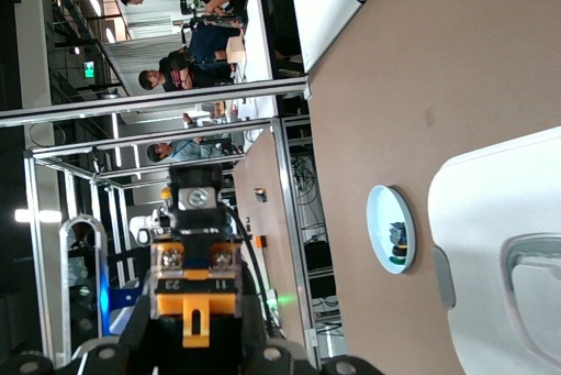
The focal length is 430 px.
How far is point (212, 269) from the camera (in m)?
0.145
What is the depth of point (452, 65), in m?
0.638
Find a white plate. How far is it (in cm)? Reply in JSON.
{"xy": [386, 207], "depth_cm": 89.4}
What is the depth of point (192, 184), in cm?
16.2
